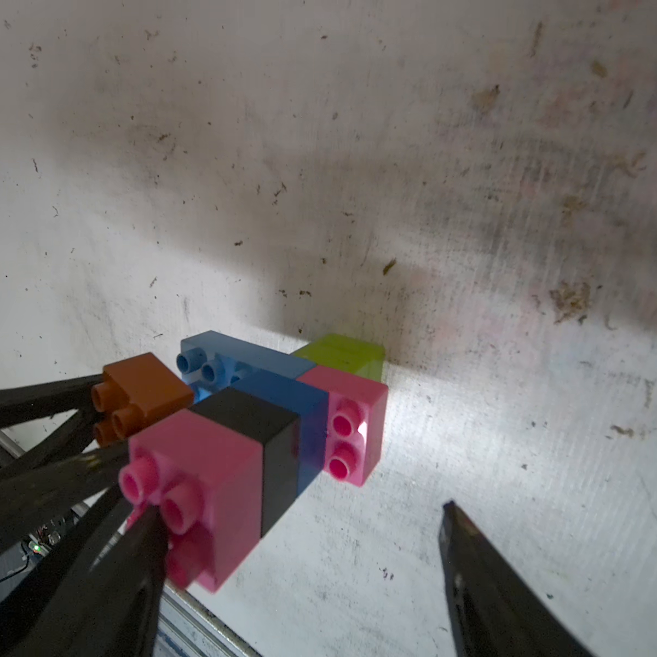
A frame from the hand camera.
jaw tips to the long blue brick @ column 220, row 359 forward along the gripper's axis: 3.1 inches
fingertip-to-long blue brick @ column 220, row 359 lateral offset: left: 1.6 inches
